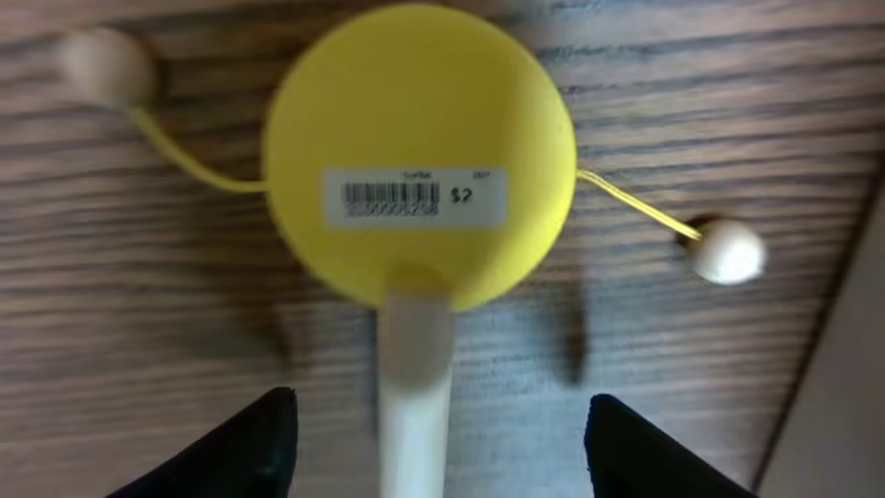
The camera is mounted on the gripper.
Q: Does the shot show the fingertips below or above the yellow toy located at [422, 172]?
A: below
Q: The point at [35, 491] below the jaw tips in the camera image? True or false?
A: true
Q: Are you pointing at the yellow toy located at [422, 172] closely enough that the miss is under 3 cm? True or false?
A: false
